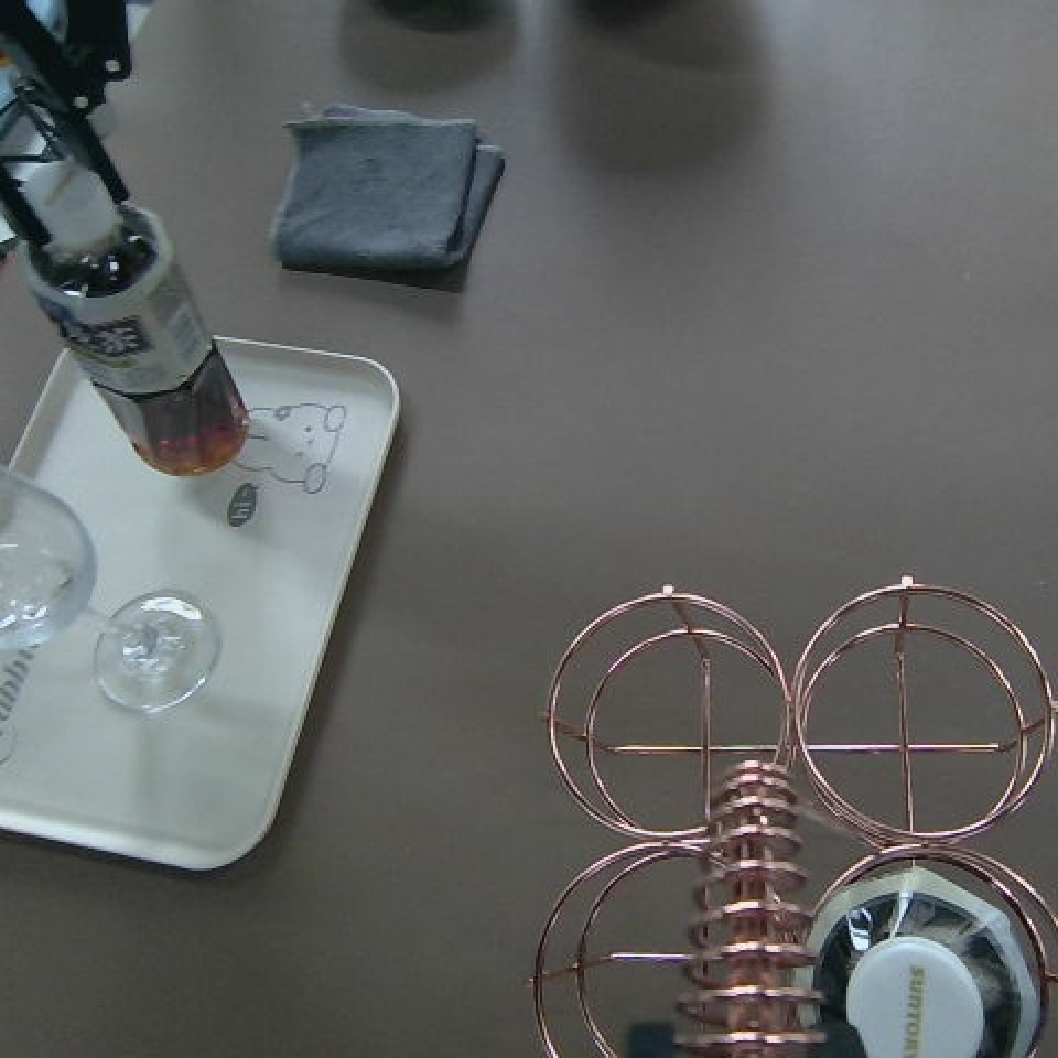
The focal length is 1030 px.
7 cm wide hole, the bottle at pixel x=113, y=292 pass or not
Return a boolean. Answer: true
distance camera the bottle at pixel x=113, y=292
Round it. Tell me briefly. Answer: It's 44 cm away.
